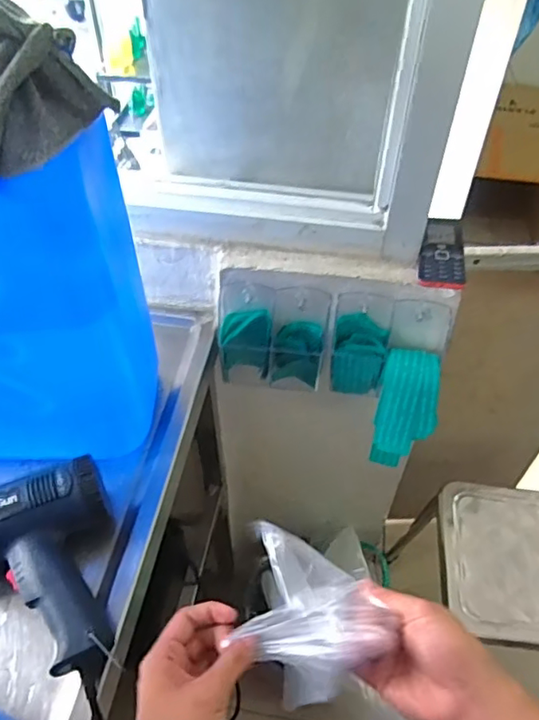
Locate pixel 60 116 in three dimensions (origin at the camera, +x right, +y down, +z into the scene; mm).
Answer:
(-139, -161, 379)

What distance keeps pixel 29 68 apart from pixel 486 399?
0.978 m

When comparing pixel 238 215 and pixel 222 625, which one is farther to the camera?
pixel 238 215

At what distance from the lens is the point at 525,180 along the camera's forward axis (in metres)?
1.933

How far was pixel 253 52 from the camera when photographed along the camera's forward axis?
61.9 cm

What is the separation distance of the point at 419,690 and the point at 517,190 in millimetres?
1972

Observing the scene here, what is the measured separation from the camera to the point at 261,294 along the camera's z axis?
69.9 cm

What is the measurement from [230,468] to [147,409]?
0.439 m

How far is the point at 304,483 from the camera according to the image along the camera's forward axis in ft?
3.421

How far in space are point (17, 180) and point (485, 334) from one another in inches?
31.85

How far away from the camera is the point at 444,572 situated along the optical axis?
0.989 m

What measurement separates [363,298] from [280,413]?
1.033 feet

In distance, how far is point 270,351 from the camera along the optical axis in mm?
708

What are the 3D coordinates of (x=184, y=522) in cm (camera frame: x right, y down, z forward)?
(-17.6, 33.5, 118.2)

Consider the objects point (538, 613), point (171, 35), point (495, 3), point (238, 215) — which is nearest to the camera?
point (171, 35)

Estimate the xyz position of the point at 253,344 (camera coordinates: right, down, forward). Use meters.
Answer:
(-0.021, -0.020, 0.722)

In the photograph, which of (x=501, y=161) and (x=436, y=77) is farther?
(x=501, y=161)

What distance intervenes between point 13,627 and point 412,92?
62.9 centimetres

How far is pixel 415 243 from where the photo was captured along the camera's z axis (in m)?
0.663

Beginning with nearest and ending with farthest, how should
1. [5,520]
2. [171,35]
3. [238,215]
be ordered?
[5,520]
[171,35]
[238,215]

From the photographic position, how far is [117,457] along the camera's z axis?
611mm

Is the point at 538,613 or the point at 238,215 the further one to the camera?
the point at 538,613

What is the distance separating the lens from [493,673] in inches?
15.22
